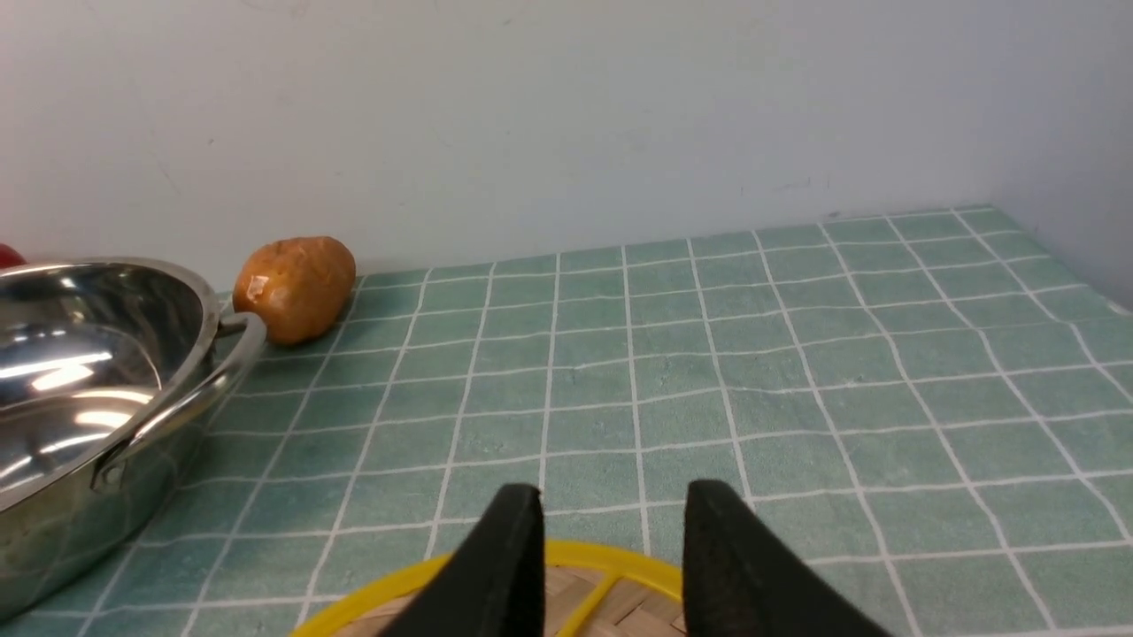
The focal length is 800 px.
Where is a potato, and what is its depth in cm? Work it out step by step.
Pixel: (297, 287)
Endpoints: (258, 248), (336, 321)
Size in the image = √((336 - 258)² + (321 - 248)²) = 107 px
Physical size ≈ 6.2 cm
Depth = focal length × physical size / size in the image = 800 × 6.2 / 107 = 46.4 cm
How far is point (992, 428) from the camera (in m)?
0.35
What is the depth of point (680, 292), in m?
0.49
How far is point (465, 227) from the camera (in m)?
0.55
